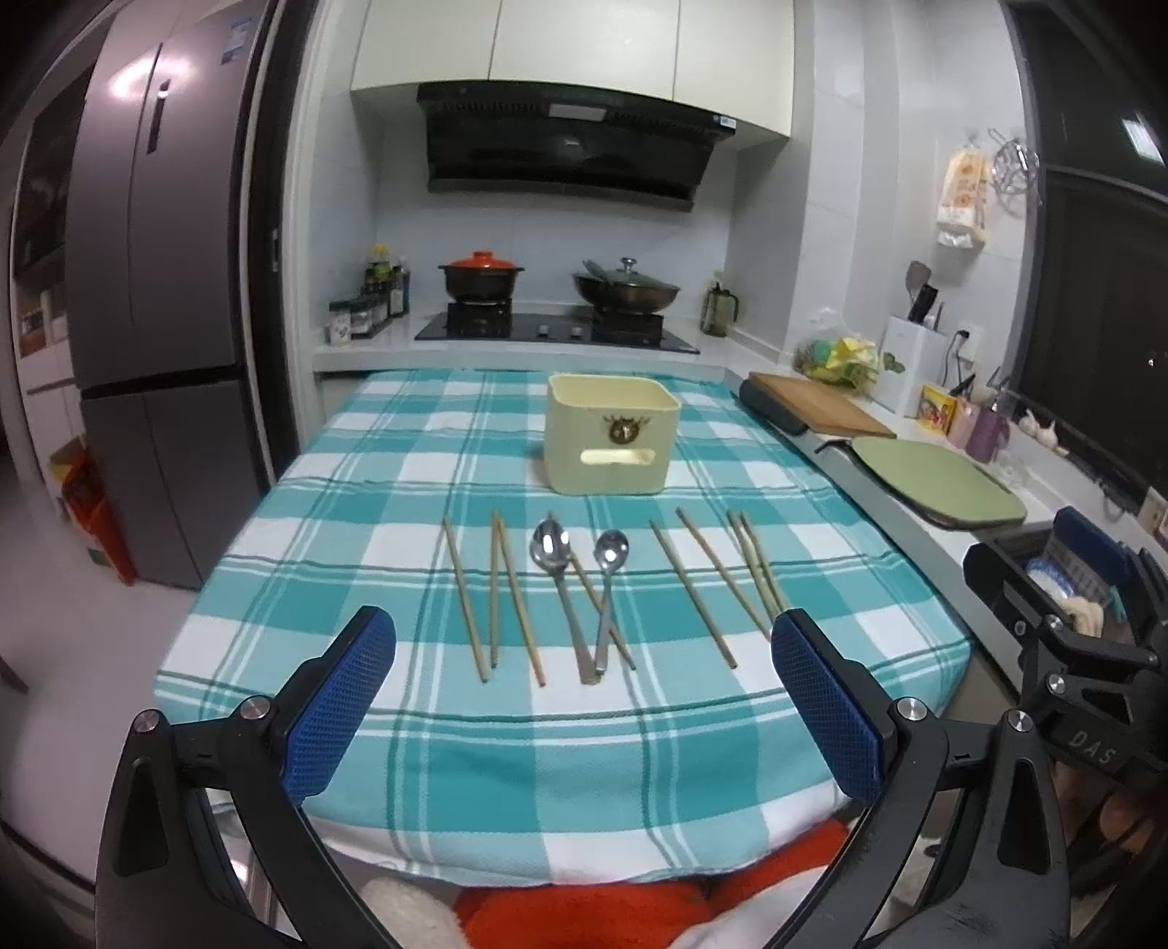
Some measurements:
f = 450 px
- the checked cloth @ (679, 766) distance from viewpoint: 27cm
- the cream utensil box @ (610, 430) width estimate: 16cm
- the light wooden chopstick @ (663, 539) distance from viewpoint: 51cm
